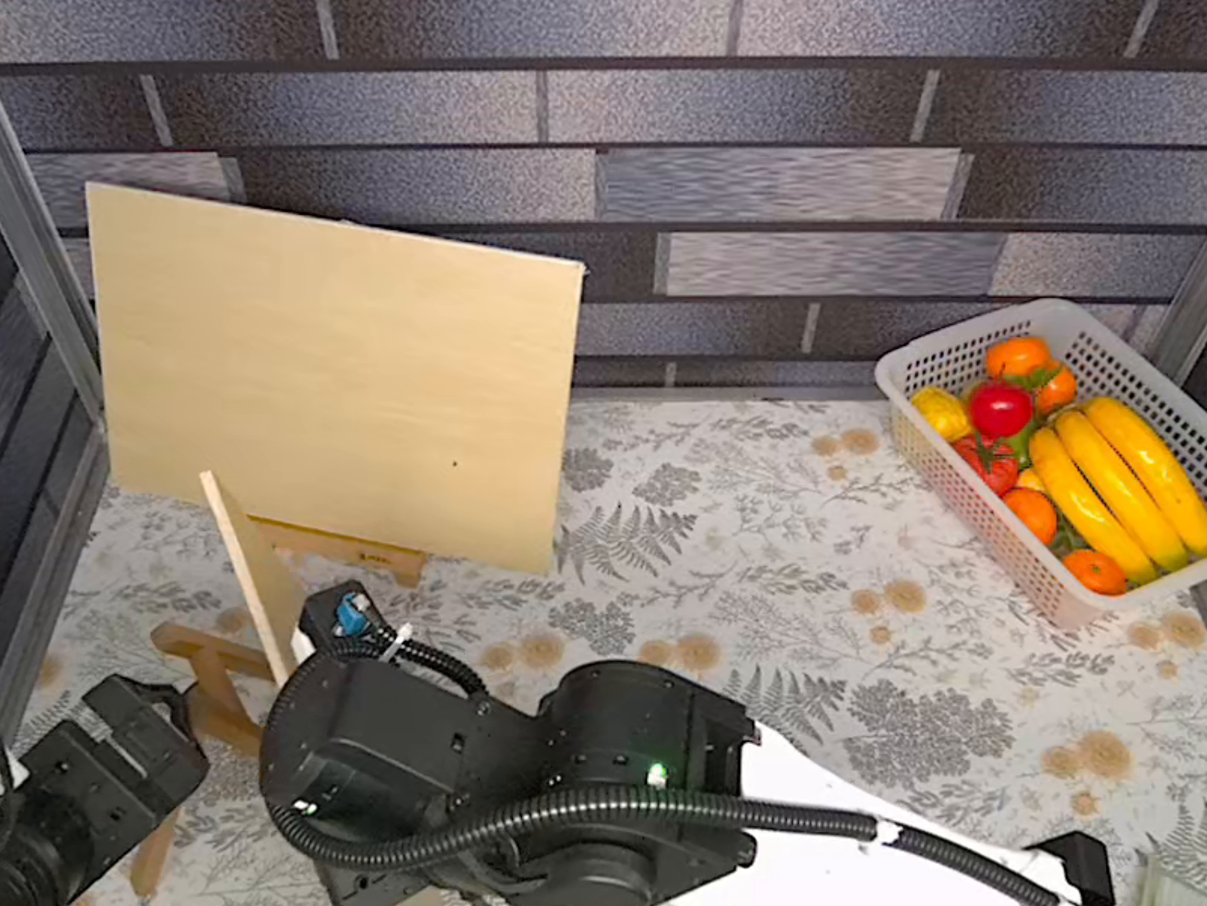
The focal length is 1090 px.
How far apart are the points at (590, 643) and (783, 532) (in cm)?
24.0
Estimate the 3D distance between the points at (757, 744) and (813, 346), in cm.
88.7
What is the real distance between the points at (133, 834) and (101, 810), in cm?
1.8
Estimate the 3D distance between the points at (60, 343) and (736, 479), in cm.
74.2
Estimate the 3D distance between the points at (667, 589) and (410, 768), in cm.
70.0
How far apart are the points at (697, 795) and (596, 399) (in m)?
0.883
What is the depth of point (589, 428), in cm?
121.2
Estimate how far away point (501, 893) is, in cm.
42.4
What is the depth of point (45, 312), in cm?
114.1
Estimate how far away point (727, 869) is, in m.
0.377
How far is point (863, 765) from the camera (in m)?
0.955
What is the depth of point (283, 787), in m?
0.397
